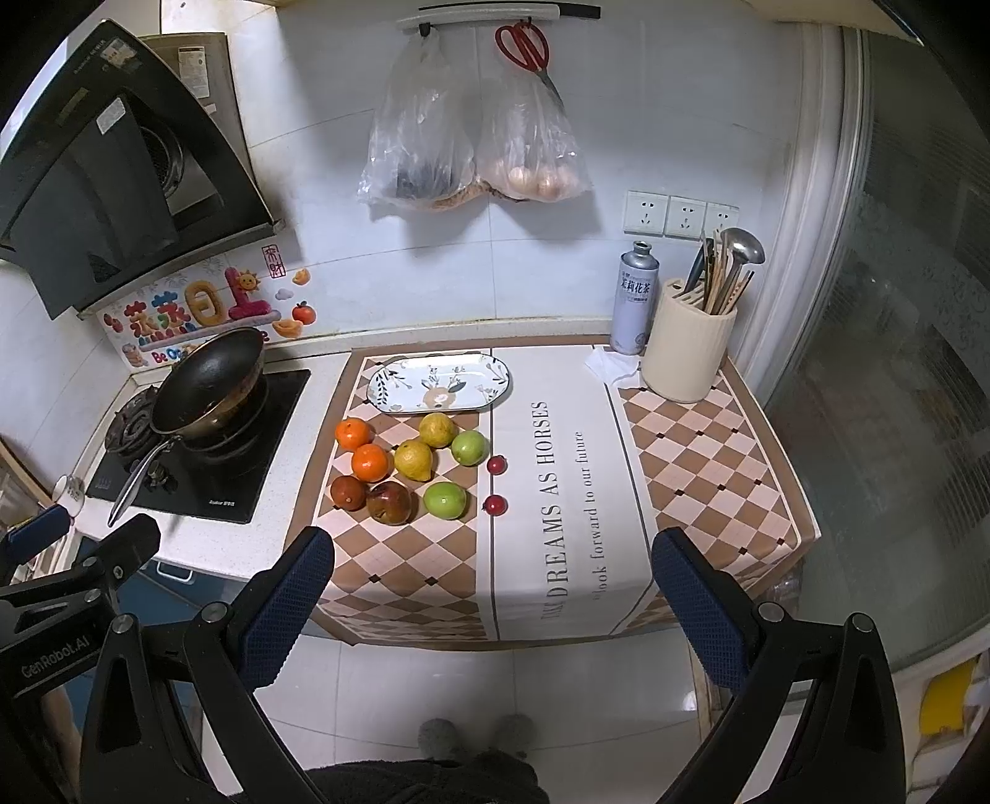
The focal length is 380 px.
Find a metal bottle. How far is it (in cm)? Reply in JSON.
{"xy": [637, 269], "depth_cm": 65.4}
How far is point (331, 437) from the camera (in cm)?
68.3
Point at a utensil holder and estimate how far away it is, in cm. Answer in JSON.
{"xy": [685, 350], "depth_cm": 61.1}
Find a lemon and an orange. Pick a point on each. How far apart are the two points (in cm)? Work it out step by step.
Lemon: pixel (414, 459), depth ≈ 58.3 cm
Orange: pixel (369, 462), depth ≈ 58.8 cm
Difference in the image plane ≈ 7.5 cm
Depth difference = 58.8 − 58.3 = 0.5 cm
Straight-line distance = √(difference in the image plane² + depth difference²) = √(7.5² + 0.5²) = 7.5 cm
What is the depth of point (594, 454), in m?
0.62
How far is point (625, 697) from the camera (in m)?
0.92
